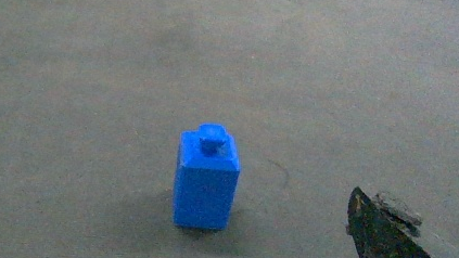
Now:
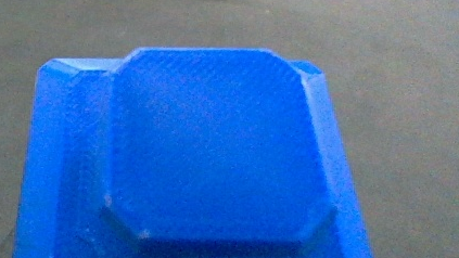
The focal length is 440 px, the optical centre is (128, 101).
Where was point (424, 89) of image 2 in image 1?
[338, 30]
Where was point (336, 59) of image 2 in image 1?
[263, 14]
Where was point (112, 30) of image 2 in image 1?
[60, 10]
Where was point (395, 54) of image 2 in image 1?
[312, 6]
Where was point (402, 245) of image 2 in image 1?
[327, 143]
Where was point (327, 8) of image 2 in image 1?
out of view
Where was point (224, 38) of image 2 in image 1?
[163, 7]
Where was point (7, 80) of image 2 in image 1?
out of view
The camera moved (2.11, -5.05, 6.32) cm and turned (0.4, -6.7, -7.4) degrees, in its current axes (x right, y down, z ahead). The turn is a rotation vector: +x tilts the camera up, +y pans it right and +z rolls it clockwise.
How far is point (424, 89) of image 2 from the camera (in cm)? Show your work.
Match in image 1: (338, 30)
Lens distortion: small
Corrected for the turn = (338, 30) rotated by (-0.4, 6.7, 7.4) degrees = (413, 61)
Parallax in y = 61 - 89 = -28 px
Pixels from centre = 61 - 101 = -40 px
Depth = (focal length * move down - pixels from centre * move ahead) / parallax = (440 * (-5.05) - (-40) * 6.32) / (-28) = (-2222 - (-252.8)) / (-28) = -1969.2 / (-28) = 70.3 cm
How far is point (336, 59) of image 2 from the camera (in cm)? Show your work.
Match in image 1: (263, 14)
Lens distortion: small
Corrected for the turn = (263, 14) rotated by (-0.4, 6.7, 7.4) degrees = (332, 36)
Parallax in y = 36 - 59 = -23 px
Pixels from centre = 36 - 101 = -65 px
Depth = (focal length * move down - pixels from centre * move ahead) / parallax = (440 * (-5.05) - (-65) * 6.32) / (-23) = (-2222 - (-410.8)) / (-23) = -1811.2 / (-23) = 78.7 cm
